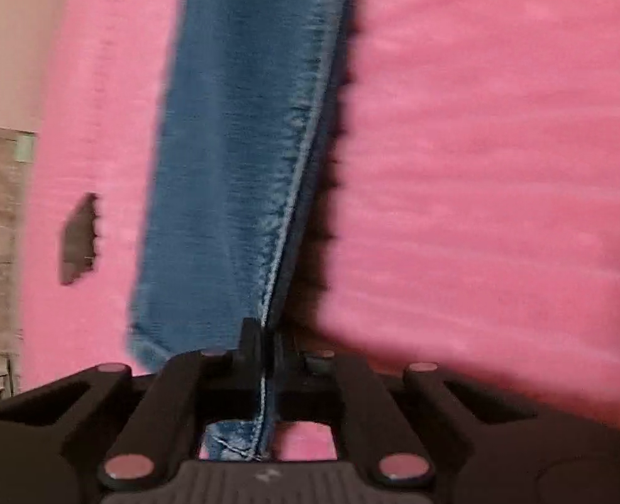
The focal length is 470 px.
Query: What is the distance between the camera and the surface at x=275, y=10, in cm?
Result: Estimated at 15.6cm.
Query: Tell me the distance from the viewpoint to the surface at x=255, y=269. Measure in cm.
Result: It's 16.2cm away.
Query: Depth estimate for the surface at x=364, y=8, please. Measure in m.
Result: 0.135m from the camera.
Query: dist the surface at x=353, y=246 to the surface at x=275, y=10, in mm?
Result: I get 92mm.
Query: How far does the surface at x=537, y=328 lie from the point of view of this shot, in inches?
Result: Its depth is about 3.6in.
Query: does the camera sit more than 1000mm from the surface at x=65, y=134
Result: Nope
